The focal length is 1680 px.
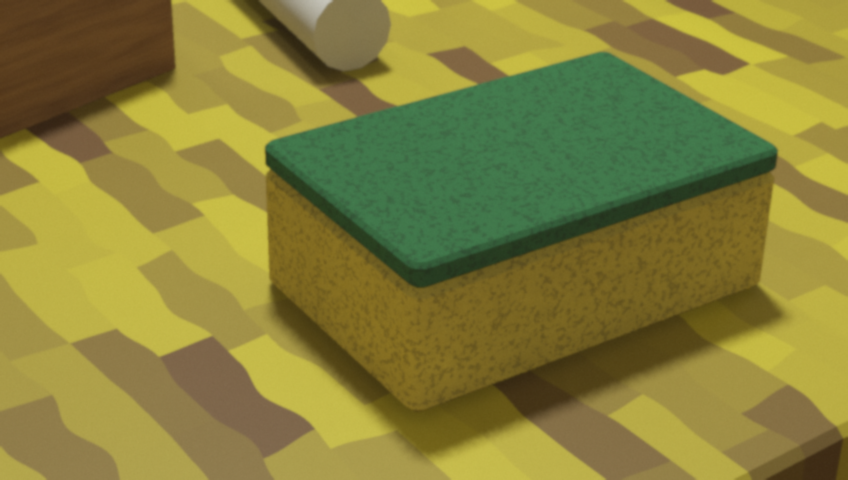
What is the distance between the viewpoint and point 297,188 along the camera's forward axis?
36.4cm

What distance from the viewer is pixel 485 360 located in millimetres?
352

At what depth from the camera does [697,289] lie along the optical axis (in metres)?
0.38

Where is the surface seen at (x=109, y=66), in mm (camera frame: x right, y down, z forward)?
(-89, -49, 474)

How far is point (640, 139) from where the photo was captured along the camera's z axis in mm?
378

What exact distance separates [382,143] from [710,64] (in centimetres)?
16.4

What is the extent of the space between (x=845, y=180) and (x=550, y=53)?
4.22 inches

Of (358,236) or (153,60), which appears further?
(153,60)

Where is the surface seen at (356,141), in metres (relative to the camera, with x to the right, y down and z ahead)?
(-0.015, -0.022, 0.375)

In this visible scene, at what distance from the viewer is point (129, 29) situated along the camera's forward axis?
47.5 centimetres

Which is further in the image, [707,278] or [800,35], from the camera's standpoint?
[800,35]

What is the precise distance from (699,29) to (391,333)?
0.727 ft

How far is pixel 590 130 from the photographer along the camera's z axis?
382mm

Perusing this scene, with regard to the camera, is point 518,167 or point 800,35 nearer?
point 518,167

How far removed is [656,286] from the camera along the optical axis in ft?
1.22

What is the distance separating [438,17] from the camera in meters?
0.53

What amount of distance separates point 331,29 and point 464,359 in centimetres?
16.5

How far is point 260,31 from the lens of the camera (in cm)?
52.0

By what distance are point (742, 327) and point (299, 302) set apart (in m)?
0.10

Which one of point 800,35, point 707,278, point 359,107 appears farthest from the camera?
point 800,35

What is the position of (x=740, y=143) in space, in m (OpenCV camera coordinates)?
(0.071, -0.022, 0.377)

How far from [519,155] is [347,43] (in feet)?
0.43

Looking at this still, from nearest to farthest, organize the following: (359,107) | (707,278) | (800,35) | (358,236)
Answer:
(358,236) → (707,278) → (359,107) → (800,35)
